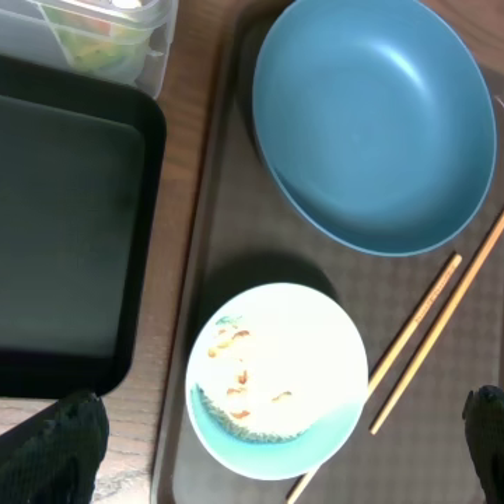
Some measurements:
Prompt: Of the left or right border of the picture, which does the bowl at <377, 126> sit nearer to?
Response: right

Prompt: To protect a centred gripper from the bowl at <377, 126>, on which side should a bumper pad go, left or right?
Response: right

